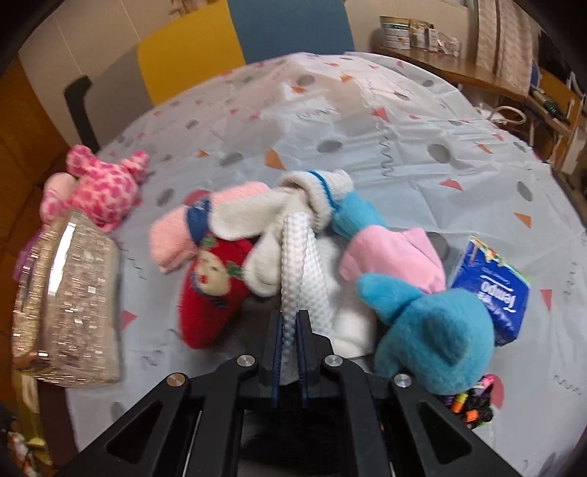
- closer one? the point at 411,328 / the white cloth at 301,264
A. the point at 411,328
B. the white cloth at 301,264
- A. the point at 411,328
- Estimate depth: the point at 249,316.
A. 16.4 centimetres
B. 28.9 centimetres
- A. 16.4 centimetres
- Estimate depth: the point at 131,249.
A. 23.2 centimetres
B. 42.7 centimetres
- A. 23.2 centimetres
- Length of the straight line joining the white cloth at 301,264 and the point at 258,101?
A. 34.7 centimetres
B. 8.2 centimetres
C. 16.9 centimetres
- A. 34.7 centimetres
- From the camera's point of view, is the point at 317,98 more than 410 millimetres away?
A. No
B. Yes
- A. No
